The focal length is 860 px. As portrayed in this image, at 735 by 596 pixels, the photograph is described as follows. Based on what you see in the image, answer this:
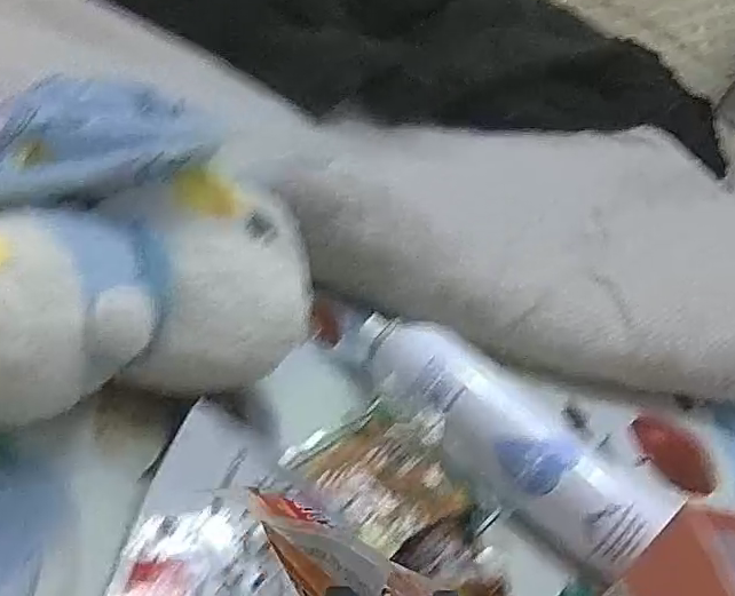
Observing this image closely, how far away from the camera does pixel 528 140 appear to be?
81.3 cm

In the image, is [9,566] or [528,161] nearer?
[9,566]

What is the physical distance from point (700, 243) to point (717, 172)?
0.712m

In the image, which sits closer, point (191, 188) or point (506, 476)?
point (191, 188)

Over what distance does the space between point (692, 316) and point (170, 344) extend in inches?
18.62

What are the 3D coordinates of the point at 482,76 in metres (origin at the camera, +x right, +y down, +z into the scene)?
(0.107, -0.213, 0.797)

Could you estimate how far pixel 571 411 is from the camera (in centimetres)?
63.5

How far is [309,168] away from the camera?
57.4 centimetres

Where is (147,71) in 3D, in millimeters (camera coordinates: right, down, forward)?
(-160, -168, 600)

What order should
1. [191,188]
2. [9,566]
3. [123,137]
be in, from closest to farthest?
[9,566], [123,137], [191,188]

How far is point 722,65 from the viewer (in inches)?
78.78

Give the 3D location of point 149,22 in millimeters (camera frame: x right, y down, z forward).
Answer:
(-180, -233, 676)

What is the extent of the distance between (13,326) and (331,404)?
22.9 centimetres

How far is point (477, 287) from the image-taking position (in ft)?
1.994

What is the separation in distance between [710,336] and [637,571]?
346mm

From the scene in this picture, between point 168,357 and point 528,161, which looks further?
point 528,161

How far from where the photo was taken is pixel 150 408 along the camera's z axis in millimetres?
441

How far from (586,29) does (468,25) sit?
0.239 m

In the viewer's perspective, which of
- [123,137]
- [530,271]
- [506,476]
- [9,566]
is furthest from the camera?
[530,271]

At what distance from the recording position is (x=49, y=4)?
2.007 ft

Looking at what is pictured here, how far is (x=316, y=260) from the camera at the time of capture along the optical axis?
591mm

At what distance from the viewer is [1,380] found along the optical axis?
334 mm

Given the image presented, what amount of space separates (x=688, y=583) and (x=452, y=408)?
18.1 cm
